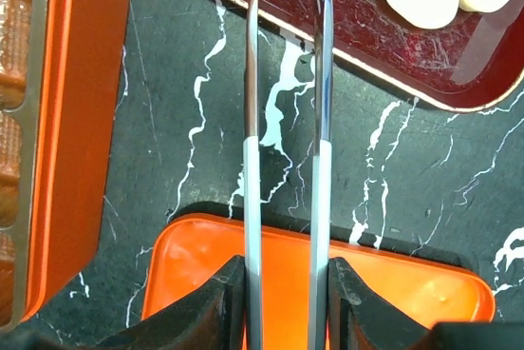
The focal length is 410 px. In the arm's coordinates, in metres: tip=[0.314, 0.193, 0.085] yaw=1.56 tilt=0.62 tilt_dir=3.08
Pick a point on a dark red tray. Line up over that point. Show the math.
Dark red tray: pixel (457, 65)
Spot straight below the gripper: (286, 216)
Offset right in the image ≈ 0.083 m
Offset up in the image ≈ 0.076 m
Image right, in the arm's axes = (cos(yaw), sin(yaw)) = (cos(1.56), sin(1.56)) = (0.011, 1.000)
Image up, in the arm's axes = (-sin(yaw), cos(yaw)) = (-1.000, 0.011)
Move = offset right × image right + offset up × image up = 0.083 × (0.011, 1.000) + 0.076 × (-1.000, 0.011) = (-0.075, 0.084) m
Goal = tip + move = (0.314, 0.193) + (-0.075, 0.084) = (0.239, 0.277) m
Distance to move = √((-0.075)² + 0.084²) = 0.113 m
Lined up already (within 0.02 m)? 0.113 ≥ 0.02, so no
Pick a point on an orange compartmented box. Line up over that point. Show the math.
Orange compartmented box: pixel (15, 46)
Spot straight below the gripper: (286, 216)
Offset right in the image ≈ -0.114 m
Offset up in the image ≈ 0.082 m
Image right, in the arm's axes = (cos(yaw), sin(yaw)) = (cos(1.56), sin(1.56)) = (0.011, 1.000)
Image up, in the arm's axes = (-sin(yaw), cos(yaw)) = (-1.000, 0.011)
Move = offset right × image right + offset up × image up = -0.114 × (0.011, 1.000) + 0.082 × (-1.000, 0.011) = (-0.083, -0.113) m
Goal = tip + move = (0.314, 0.193) + (-0.083, -0.113) = (0.231, 0.080) m
Distance to move = √((-0.083)² + (-0.113)²) = 0.140 m
Lined up already (within 0.02 m)? 0.140 ≥ 0.02, so no
